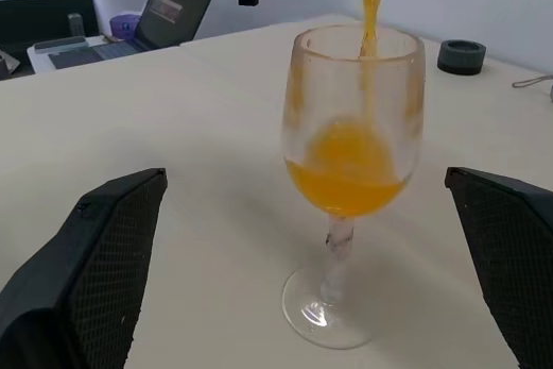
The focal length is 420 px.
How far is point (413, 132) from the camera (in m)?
0.206
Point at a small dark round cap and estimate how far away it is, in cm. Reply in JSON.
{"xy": [460, 54], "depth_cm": 61.7}
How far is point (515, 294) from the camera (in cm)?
7.6
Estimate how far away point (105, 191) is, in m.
0.081
